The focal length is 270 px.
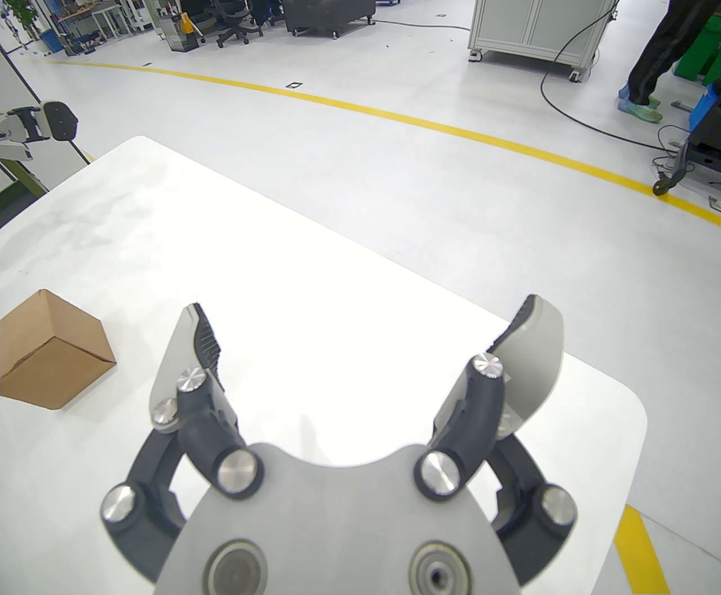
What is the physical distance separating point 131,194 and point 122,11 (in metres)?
3.525

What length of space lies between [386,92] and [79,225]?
2.091m

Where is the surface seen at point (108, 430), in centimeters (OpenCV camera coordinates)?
(-25.9, 15.9, 25.9)

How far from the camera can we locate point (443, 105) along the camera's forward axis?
5.902ft

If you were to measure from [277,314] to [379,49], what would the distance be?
10.225ft

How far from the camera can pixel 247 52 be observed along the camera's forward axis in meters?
2.312

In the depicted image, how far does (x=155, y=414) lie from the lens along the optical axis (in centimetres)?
7.2

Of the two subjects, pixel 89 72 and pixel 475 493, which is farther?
pixel 89 72

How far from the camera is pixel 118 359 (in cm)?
30.3

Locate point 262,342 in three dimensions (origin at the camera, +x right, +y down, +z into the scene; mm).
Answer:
(-106, 69, 299)

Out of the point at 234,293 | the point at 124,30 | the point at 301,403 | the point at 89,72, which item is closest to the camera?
the point at 301,403

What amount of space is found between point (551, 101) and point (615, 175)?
847 millimetres

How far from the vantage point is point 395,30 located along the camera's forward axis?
2754mm

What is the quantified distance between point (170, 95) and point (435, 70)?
205.9cm

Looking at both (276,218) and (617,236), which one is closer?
(276,218)

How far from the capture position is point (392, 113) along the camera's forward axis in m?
1.749

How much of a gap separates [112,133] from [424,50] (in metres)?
2.628

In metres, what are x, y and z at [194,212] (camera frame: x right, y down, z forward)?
(-0.264, -0.111, 0.431)

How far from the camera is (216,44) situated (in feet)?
7.647

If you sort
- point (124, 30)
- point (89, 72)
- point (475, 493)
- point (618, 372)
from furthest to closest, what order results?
point (124, 30)
point (89, 72)
point (618, 372)
point (475, 493)

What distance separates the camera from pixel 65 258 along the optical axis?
39.9 centimetres

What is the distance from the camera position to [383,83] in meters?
2.034

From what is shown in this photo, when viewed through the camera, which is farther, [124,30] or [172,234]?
[124,30]
